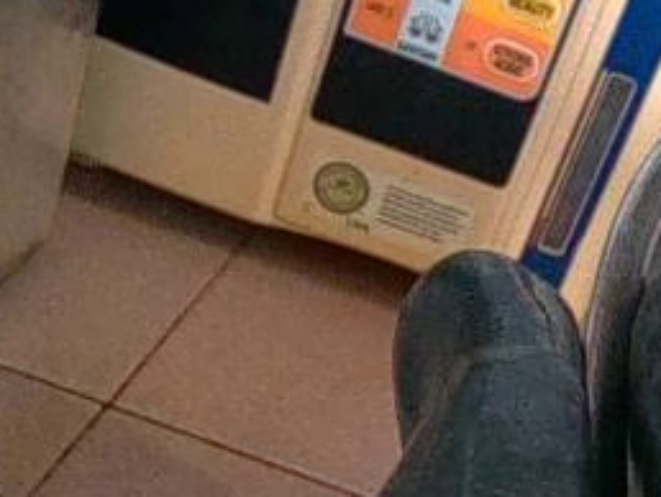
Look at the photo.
[request] Quick one: point (x=311, y=421) or point (x=83, y=480), which is farther out from the camera?
[reply] Of the pair point (x=83, y=480) and point (x=311, y=421), the one farther out is point (x=311, y=421).
[request] Estimate the real-world distance between point (x=83, y=480) and point (x=585, y=482). I need it in centimetres. No need to be exact.
[reply] Point (x=83, y=480) and point (x=585, y=482) sit about 23 cm from each other.
[request] quick check: point (x=593, y=390) or point (x=167, y=134) closer to cam?
[reply] Of point (x=593, y=390) and point (x=167, y=134), the camera is closer to point (x=593, y=390).
[request] How far away does point (x=465, y=431) sit from the point where this was shot, in centimetres? No need to be exact.
[reply] The range from the camera to point (x=465, y=431) is 7 cm.
